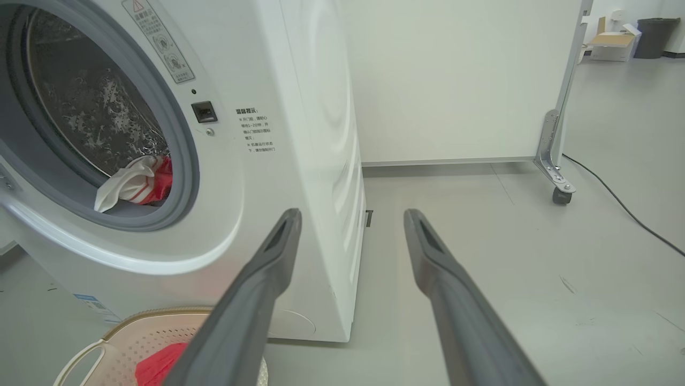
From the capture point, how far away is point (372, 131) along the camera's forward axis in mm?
811

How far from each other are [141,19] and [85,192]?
0.978ft

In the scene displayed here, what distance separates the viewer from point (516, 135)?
75.4 centimetres

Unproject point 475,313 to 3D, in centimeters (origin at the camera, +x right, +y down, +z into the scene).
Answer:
(3.1, 2.8, 6.1)

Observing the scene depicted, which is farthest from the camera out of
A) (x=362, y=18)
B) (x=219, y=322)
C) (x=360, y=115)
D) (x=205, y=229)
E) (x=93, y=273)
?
(x=360, y=115)

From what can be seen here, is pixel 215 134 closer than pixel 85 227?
Yes

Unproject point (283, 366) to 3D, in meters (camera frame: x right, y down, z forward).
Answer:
(-0.100, 0.296, 0.442)

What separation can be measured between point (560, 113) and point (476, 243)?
452 millimetres

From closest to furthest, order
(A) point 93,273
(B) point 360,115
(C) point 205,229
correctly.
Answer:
(C) point 205,229
(A) point 93,273
(B) point 360,115

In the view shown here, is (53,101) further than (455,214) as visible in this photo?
No

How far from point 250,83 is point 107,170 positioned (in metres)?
0.357

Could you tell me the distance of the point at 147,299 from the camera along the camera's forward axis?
43.1 cm

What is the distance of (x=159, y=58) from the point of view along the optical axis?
0.731 ft

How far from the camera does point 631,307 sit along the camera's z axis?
43.8cm

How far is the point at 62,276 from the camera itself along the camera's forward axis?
43.9cm

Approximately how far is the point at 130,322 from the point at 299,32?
0.495m

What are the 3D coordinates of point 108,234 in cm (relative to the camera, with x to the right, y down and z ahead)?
(-34.1, 6.2, 37.4)

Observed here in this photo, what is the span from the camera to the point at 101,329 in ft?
1.783

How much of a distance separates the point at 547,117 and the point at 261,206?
2.661 ft

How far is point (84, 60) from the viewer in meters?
0.384

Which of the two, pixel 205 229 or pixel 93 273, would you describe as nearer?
pixel 205 229

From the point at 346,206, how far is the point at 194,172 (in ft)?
0.792

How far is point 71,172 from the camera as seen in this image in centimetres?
36.9
